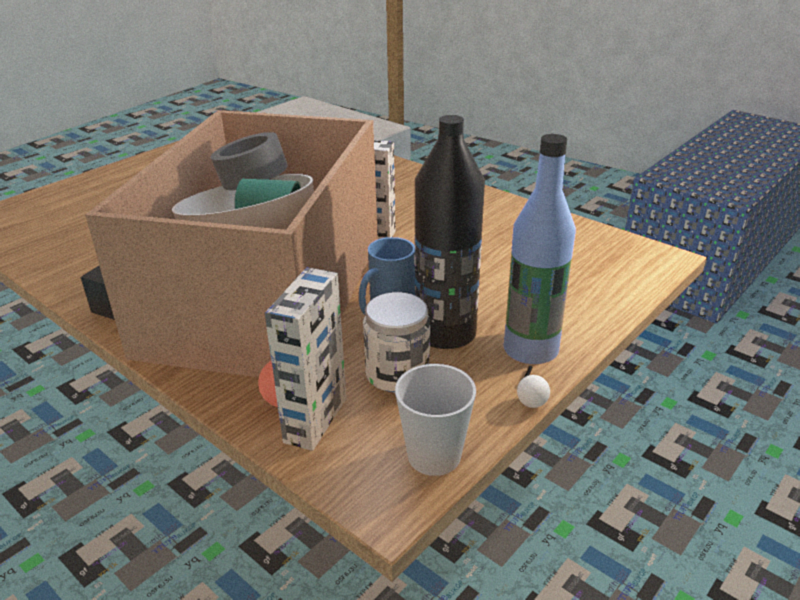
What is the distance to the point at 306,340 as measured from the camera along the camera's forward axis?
761mm

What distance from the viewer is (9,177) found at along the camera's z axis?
11.611 ft

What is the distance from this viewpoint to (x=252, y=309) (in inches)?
34.94

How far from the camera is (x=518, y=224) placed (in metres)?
0.88

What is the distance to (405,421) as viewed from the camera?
2.515 ft

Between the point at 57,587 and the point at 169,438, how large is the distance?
48.7 cm

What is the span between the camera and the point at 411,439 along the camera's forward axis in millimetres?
778

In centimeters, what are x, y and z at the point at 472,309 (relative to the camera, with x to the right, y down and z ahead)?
(9.8, 1.3, 97.6)

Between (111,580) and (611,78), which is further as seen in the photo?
(611,78)

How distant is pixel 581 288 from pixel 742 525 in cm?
100.6

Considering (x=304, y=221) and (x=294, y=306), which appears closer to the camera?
(x=294, y=306)

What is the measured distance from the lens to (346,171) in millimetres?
1007

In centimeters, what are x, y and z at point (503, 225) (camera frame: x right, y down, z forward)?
(18.6, -13.4, 129.5)

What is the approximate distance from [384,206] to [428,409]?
1.574ft

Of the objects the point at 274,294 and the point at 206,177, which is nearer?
the point at 274,294

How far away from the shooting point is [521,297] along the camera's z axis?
917mm

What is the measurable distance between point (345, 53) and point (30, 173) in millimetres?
1813

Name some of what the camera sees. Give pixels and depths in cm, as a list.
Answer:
- ball (533, 391): 86.9 cm
